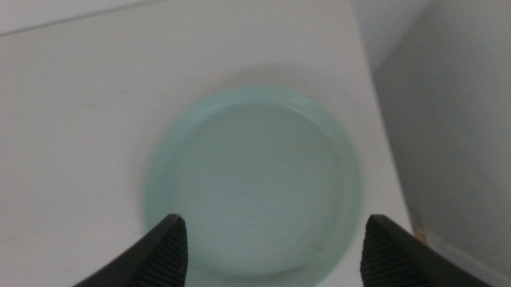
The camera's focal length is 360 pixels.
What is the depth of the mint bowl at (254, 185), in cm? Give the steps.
Actual size ≈ 19.0 cm
Edges: (143, 186), (361, 186)
Size in pixels = 361 - 143 = 218 px
Distance = focal length · actual size / size in pixels = 360 · 19.0 / 218 = 31.4 cm
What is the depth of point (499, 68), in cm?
35.9
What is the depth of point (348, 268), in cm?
29.9
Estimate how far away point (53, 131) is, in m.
0.336
